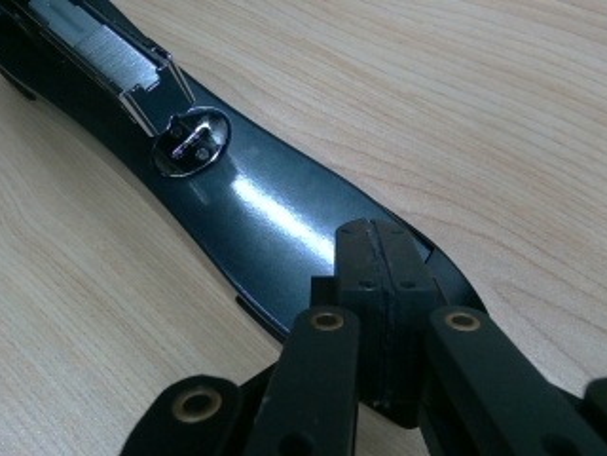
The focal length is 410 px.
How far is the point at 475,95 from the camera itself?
5.89 inches

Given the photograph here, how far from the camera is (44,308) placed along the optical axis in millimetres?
142

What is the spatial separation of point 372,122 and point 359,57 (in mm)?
33

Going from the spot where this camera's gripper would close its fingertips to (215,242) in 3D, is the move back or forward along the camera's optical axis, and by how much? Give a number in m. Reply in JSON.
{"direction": "forward", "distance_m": 0.019}

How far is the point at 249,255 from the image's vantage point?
0.13 meters

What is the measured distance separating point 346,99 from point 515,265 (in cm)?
8.5

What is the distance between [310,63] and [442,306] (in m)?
0.13

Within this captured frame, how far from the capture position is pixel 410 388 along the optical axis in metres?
0.07

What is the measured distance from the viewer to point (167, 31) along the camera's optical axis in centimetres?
18.8

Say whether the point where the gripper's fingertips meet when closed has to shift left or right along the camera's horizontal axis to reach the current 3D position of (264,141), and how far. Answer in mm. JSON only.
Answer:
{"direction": "left", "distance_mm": 30}

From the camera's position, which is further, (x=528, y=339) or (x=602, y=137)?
(x=602, y=137)

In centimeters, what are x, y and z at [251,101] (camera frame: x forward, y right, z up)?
(16.4, -2.0, 5.0)

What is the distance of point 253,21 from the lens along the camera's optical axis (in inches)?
7.17

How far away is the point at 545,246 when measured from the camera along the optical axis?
0.406 feet

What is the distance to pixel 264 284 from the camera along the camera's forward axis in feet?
0.39

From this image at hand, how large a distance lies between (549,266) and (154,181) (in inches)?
5.08

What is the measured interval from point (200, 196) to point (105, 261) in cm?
4.2

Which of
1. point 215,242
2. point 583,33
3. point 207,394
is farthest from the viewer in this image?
point 583,33

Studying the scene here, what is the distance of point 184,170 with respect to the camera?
138mm

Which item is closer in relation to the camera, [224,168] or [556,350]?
[556,350]

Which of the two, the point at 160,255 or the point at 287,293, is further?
the point at 160,255

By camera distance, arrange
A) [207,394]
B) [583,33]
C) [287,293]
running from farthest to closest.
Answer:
1. [583,33]
2. [287,293]
3. [207,394]

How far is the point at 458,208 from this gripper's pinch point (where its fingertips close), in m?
0.04

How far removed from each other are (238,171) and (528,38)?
12.5 cm

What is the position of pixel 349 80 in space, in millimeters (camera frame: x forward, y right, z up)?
(161, 18, 58)

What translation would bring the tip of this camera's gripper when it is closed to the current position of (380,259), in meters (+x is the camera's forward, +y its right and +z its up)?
(-0.029, -0.002, 0.000)

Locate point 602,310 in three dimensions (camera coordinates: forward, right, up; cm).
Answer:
(11.4, 8.7, -2.4)
